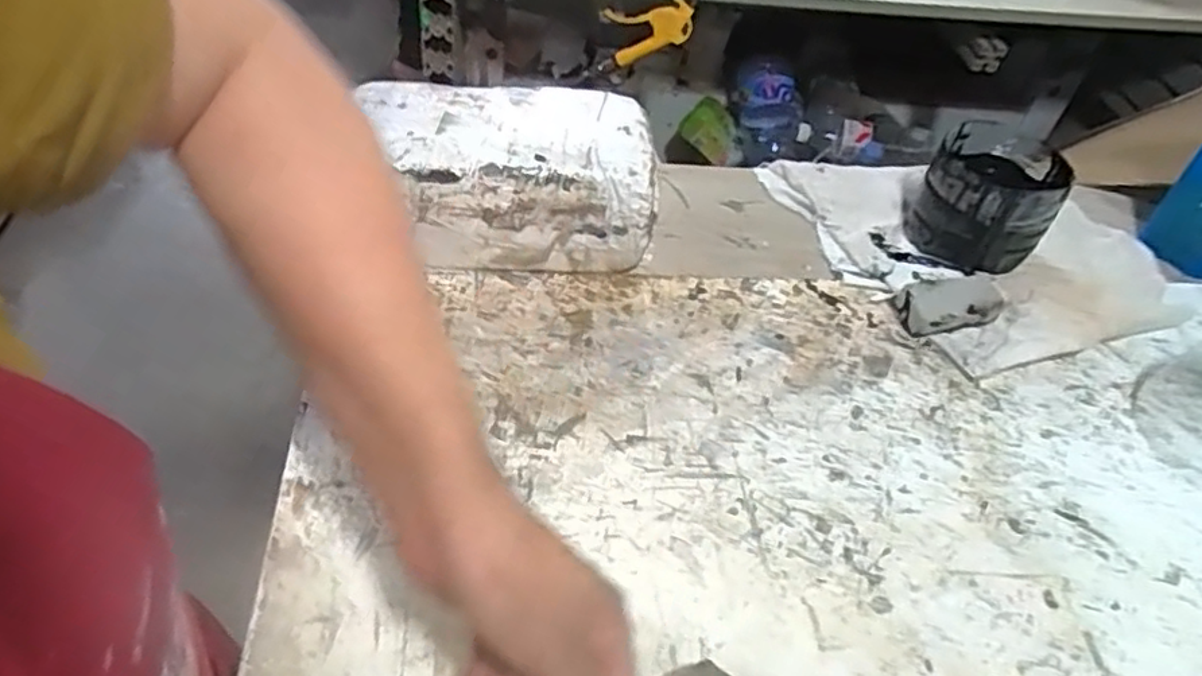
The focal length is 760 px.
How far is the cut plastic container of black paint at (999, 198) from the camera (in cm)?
64.6
